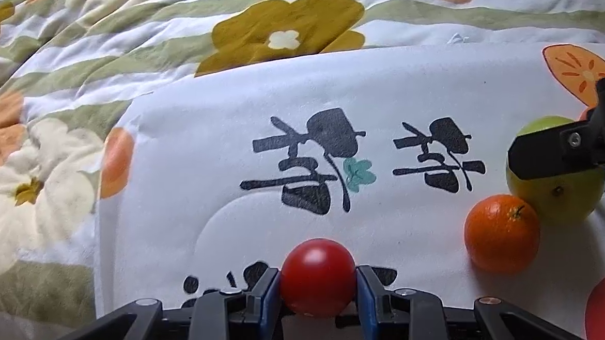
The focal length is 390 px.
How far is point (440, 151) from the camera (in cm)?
20.6
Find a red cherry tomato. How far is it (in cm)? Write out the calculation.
Pixel: (319, 285)
Endpoints: (317, 239), (317, 317)
Size in pixels = 317 - 239 = 78 px
Real size ≈ 2.8 cm
Depth = focal length × real size / size in pixels = 390 × 2.8 / 78 = 14.0 cm
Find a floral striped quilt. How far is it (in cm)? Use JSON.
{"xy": [26, 75], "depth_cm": 58.6}
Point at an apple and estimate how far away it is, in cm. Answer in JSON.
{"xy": [562, 198], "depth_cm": 15.2}
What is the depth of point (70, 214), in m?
0.40
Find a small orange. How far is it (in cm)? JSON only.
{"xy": [502, 231], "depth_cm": 15.0}
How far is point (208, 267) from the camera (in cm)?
17.3
